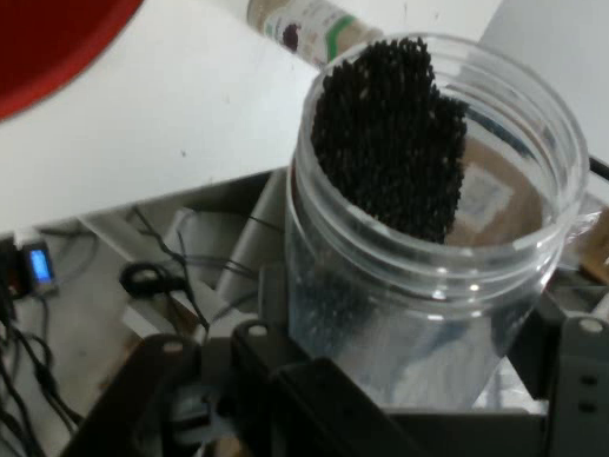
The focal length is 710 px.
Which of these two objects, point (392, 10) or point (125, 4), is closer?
point (125, 4)

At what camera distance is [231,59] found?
43.6cm

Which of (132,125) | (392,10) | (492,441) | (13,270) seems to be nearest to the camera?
(492,441)

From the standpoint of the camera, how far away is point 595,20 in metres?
1.056

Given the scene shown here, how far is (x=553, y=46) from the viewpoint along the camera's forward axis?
1.110 meters

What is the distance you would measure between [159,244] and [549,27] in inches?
26.31

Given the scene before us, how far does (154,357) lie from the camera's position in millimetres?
134

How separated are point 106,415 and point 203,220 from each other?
5.063 ft

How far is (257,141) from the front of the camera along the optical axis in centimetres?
52.7

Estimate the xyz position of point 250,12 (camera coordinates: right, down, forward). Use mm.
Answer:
(-32, -128, 418)

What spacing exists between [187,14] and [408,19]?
0.301 metres

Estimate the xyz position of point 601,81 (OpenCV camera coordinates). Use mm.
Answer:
(450, -224, 1106)

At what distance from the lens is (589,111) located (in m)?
1.143

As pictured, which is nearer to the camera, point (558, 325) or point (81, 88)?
point (558, 325)

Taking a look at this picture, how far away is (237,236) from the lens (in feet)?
5.618

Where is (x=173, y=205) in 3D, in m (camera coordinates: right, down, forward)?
(-0.286, -0.050, 1.549)

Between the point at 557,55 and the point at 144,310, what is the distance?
3.449 feet

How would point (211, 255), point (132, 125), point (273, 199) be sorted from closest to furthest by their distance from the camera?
point (132, 125) → point (273, 199) → point (211, 255)

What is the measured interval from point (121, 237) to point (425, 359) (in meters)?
0.841

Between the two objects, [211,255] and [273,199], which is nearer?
[273,199]

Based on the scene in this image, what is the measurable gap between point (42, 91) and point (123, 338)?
5.149 feet

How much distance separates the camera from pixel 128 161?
16.16 inches

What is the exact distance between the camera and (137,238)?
3.140 ft
